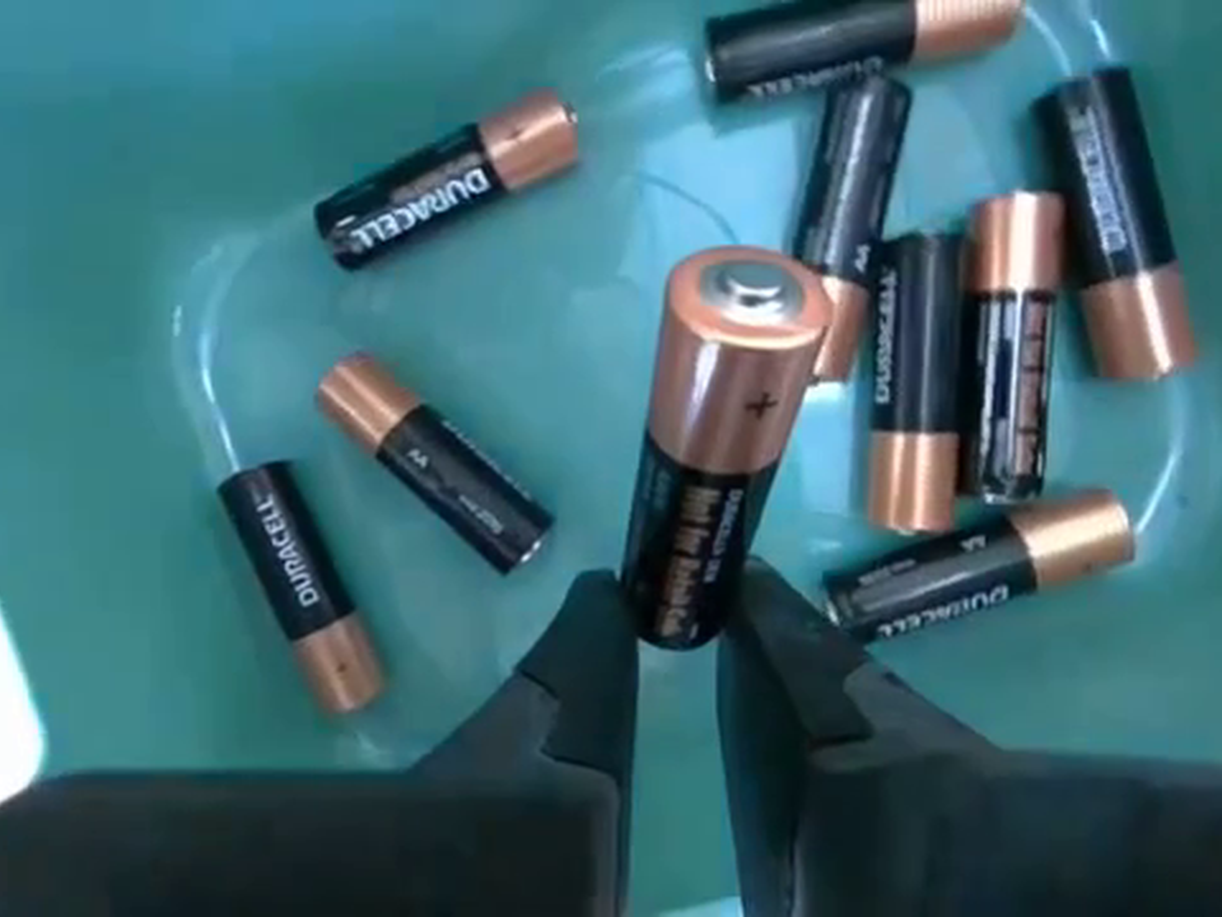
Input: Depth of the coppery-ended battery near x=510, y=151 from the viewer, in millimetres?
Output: 140 millimetres.
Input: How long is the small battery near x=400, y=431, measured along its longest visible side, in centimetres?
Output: About 4.8 centimetres, I think.
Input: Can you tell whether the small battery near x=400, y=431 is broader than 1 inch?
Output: no
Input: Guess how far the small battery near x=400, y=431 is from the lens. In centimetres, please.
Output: The depth is 14.7 centimetres.
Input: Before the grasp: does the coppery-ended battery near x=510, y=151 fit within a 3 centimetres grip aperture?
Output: yes
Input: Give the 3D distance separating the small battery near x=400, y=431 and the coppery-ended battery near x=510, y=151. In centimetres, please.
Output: 5.2 centimetres
